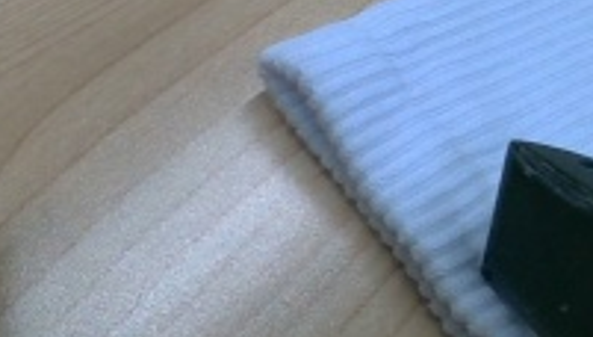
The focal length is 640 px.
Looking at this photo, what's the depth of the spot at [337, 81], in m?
0.110 meters
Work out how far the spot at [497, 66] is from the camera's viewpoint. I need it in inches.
4.9 inches
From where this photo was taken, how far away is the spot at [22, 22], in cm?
12.4 centimeters
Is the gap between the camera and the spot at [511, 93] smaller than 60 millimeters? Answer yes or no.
no
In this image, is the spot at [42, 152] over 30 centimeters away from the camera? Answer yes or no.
no
